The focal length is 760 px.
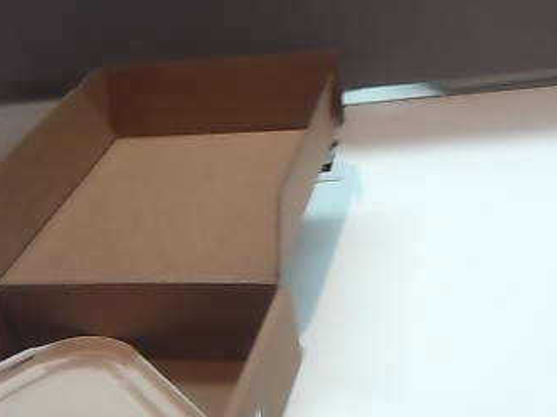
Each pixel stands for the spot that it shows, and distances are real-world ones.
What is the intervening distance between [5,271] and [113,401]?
123mm

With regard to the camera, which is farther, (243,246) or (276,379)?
(243,246)

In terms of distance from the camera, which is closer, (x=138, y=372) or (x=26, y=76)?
(x=138, y=372)

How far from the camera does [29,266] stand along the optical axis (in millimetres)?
531

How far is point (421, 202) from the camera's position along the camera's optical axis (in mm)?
614

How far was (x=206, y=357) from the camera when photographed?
506 millimetres

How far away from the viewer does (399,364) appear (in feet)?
1.526

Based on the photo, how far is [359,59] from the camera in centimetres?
75.7

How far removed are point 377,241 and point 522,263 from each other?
0.365 ft

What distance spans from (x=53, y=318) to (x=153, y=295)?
78 mm

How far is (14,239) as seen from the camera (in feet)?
1.776

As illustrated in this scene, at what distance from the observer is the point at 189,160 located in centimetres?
60.6

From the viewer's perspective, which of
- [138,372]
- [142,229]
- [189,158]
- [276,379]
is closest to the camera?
[276,379]

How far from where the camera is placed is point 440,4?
2.329 ft

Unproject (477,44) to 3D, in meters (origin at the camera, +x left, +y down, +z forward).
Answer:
(-0.193, -0.160, 0.728)

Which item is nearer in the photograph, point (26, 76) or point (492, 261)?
point (492, 261)

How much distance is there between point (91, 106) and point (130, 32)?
0.180 meters

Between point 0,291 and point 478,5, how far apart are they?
0.479 metres

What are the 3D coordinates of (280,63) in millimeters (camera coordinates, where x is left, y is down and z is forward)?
(-1, -114, 597)

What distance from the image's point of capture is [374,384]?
1.496 ft

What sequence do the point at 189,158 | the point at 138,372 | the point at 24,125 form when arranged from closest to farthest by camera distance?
the point at 138,372 < the point at 189,158 < the point at 24,125

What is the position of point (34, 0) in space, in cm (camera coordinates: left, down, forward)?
(23.8, -20.5, 77.8)

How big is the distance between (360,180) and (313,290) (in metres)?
0.150
